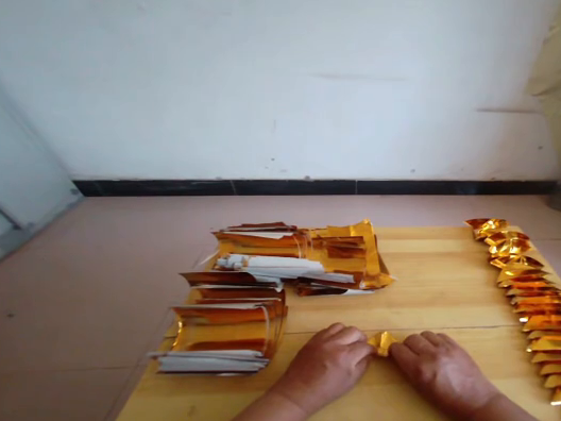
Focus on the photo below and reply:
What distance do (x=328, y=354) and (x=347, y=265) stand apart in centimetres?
25.4

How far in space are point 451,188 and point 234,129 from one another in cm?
114.0

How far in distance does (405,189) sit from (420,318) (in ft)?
4.633

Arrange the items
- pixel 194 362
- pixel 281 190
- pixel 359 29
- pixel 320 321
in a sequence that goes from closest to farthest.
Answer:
pixel 194 362 → pixel 320 321 → pixel 359 29 → pixel 281 190

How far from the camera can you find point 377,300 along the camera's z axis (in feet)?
1.580

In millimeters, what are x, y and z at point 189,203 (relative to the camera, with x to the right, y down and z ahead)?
(-425, -40, 1920)

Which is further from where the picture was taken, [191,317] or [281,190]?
[281,190]

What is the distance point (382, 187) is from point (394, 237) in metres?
1.153

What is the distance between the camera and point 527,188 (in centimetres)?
153.6

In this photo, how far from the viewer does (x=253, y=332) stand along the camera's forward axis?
0.456 m

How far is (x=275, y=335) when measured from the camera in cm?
45.2

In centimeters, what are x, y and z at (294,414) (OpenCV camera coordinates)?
(1.4, 26.1, 31.9)

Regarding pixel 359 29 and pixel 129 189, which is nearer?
pixel 359 29

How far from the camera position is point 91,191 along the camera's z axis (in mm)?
1979

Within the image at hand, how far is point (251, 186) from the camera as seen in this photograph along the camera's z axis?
182.1cm

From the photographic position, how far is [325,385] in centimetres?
33.0

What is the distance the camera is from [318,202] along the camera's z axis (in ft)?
5.518

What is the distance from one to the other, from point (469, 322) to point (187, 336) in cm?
37.6

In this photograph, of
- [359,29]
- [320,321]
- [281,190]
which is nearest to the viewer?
[320,321]

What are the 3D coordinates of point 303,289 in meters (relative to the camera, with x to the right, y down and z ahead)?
(0.036, 0.157, 0.506)

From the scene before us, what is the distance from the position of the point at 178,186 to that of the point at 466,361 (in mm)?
1773

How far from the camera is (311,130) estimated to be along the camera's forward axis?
1564 mm
